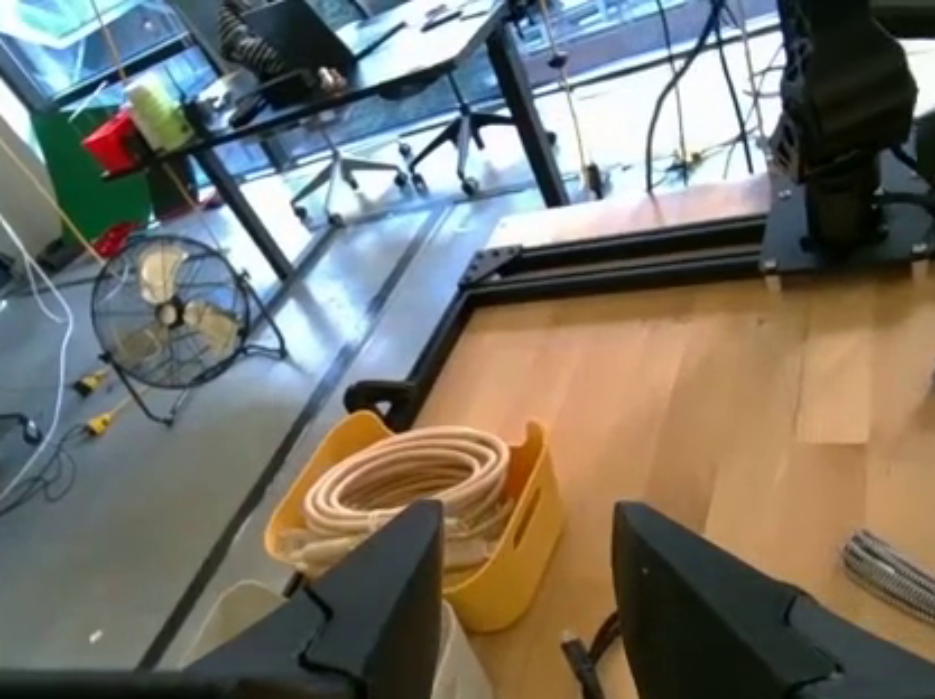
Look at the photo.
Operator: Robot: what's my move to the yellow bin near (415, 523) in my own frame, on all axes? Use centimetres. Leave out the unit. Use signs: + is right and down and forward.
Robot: -1.6, -0.8, -1.2
